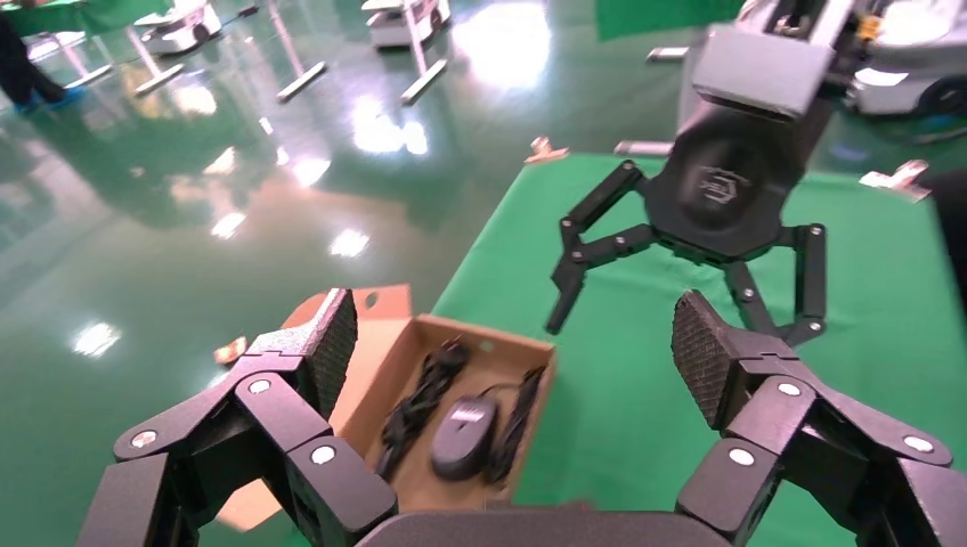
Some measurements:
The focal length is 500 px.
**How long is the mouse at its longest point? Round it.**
9 centimetres

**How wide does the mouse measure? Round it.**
6 centimetres

